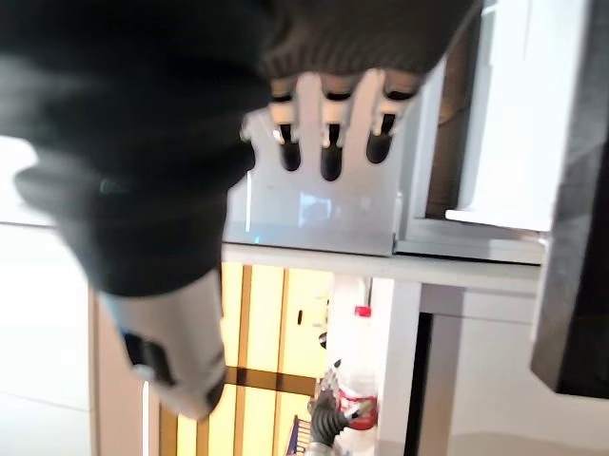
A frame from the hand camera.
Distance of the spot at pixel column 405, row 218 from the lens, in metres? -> 0.563
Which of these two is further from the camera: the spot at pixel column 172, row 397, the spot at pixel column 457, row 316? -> spot at pixel column 457, row 316
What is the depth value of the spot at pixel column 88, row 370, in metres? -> 0.827
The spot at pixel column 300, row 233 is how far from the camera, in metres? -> 0.533
